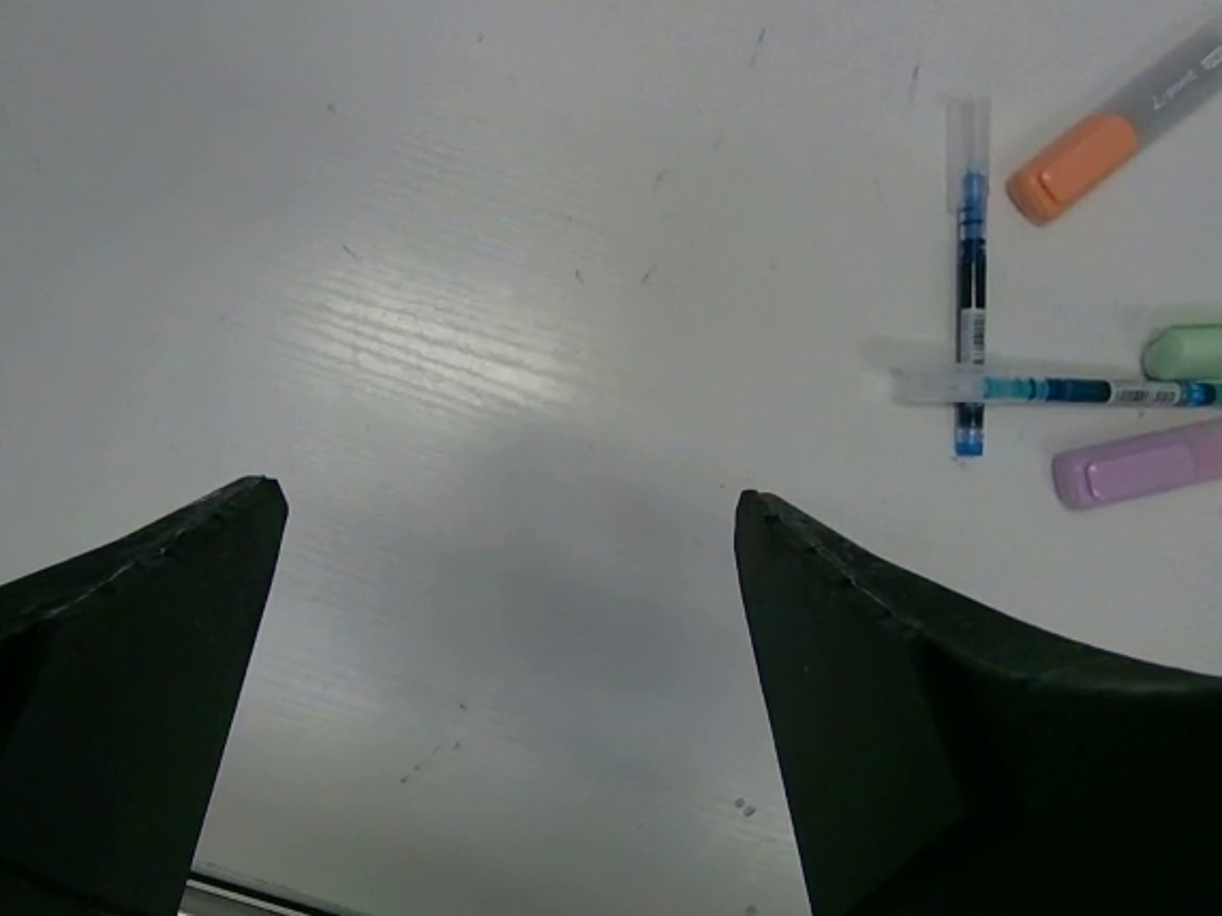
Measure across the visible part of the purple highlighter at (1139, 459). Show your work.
Real size ≈ 2.3 cm
Endpoints: (1134, 436), (1147, 495)
Size in the image = √((1147 - 1134)² + (495 - 436)²) = 60 px
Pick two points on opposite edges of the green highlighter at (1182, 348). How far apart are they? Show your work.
Real size ≈ 2.1 cm
Endpoints: (1182, 326), (1182, 379)
Size in the image = 379 - 326 = 53 px
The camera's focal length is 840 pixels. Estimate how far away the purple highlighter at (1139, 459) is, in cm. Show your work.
Depth = focal length × real size / size in the image = 840 × 2.3 / 60 = 32.2 cm
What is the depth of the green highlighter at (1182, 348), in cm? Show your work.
Depth = focal length × real size / size in the image = 840 × 2.1 / 53 = 33.3 cm
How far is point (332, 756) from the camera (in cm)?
32.5
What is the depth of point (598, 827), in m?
0.33
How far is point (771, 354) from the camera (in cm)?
33.0
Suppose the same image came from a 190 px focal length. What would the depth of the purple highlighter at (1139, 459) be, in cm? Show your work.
Depth = focal length × real size / size in the image = 190 × 2.3 / 60 = 7.3 cm
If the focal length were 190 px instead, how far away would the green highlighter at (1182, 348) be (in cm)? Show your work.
Depth = focal length × real size / size in the image = 190 × 2.1 / 53 = 7.5 cm
